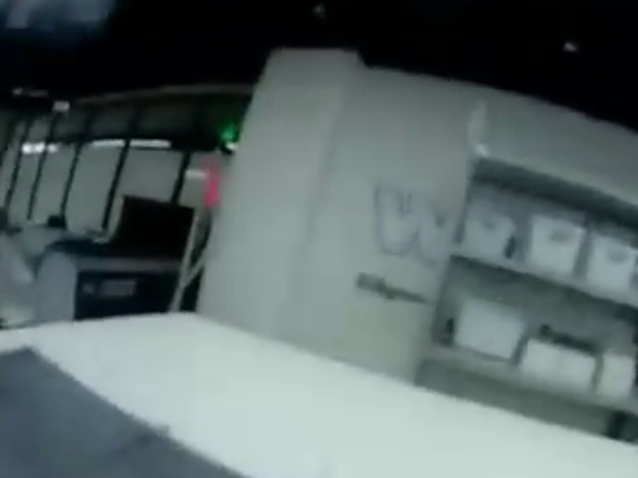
Please report the distance between the lens and the surface at 240,195. Reply in plain English.
Relative to the camera, the surface at 240,195 sits at a depth of 2.94 meters.
Please report the distance between the lens and the surface at 379,218. Reply in plain English.
Relative to the camera, the surface at 379,218 sits at a depth of 2.78 meters.
Please report the distance between the lens and the surface at 193,170. Reply in plain English.
Relative to the camera, the surface at 193,170 sits at a depth of 3.89 meters.
Please report the distance between the lens and the surface at 86,309. Reply in plain English.
Relative to the camera, the surface at 86,309 sits at a depth of 2.10 meters.
Please report the distance between the lens and the surface at 259,210. Reply in plain English.
Relative to the camera, the surface at 259,210 sits at a depth of 2.90 meters.
